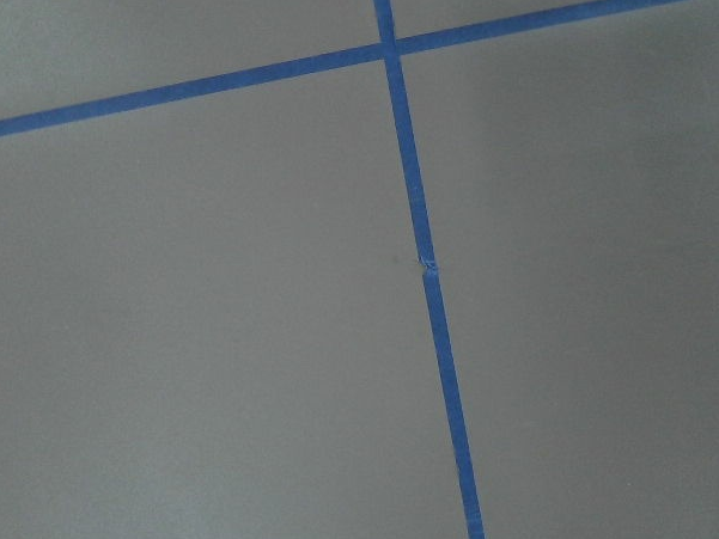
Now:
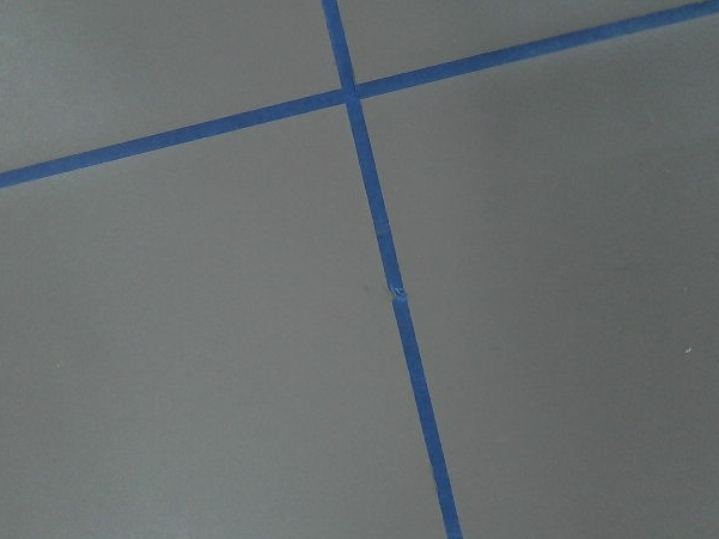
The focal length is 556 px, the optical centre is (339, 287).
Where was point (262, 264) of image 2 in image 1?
[286, 229]
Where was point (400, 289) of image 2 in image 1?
[431, 262]
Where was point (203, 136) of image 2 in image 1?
[230, 88]
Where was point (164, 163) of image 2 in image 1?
[186, 115]
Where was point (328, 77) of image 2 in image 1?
[367, 29]
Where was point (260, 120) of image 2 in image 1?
[291, 73]
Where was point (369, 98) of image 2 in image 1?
[409, 54]
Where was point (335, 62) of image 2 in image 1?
[375, 14]
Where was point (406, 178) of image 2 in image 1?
[444, 143]
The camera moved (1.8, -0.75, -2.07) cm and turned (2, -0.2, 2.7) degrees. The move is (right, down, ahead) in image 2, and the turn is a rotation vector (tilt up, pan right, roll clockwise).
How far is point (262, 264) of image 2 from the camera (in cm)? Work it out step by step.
In image 1: (286, 229)
Lens distortion: small
Corrected for the turn = (286, 229) rotated by (-2, 0.2, -2.7) degrees = (286, 251)
Parallax in x = 286 - 262 = 24 px
Pixels from centre = 286 - 339 = -53 px
Depth = (focal length × move right - pixels from centre × move ahead) / parallax = (556 × 1.8 - (-53) × (-2.07)) / 24 = (1000.8 - 109.71) / 24 = 891.09 / 24 = 37.1 cm
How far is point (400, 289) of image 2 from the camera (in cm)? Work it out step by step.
In image 1: (431, 262)
Lens distortion: small
Corrected for the turn = (431, 262) rotated by (-2, 0.2, -2.7) degrees = (432, 277)
Parallax in x = 432 - 400 = 32 px
Pixels from centre = 432 - 339 = 93 px
Depth = (focal length × move right - pixels from centre × move ahead) / parallax = (556 × 1.8 - 93 × (-2.07)) / 32 = (1000.8 - (-192.51)) / 32 = 1193.31 / 32 = 37.3 cm
